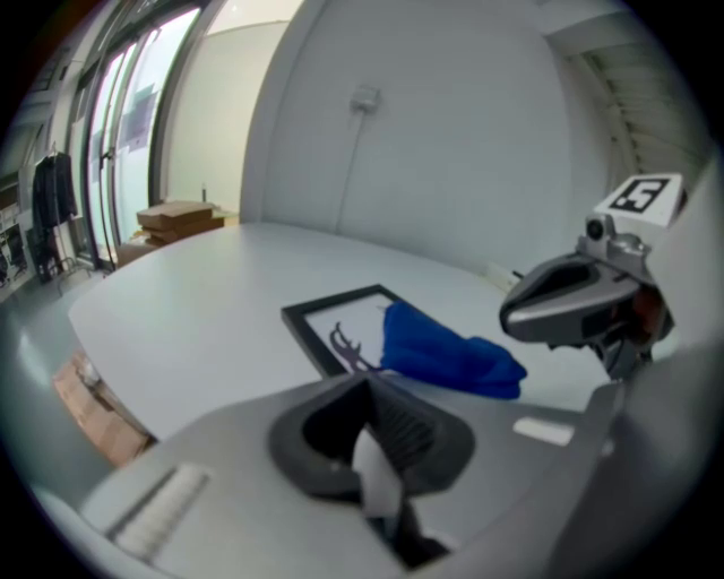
Query: How far does pixel x=316, y=365 lie from the point of view of this shot?
A: 25.9 centimetres
B: 12.3 centimetres
C: 5.8 centimetres
Result: B
Query: From the camera's point of view, which is nearer: pixel x=361, y=291 or pixel x=207, y=236?
A: pixel x=207, y=236
B: pixel x=361, y=291
Result: B
Query: Give me the depth of pixel x=362, y=320.
A: 18.3 centimetres
B: 27.9 centimetres
C: 11.9 centimetres
Result: A
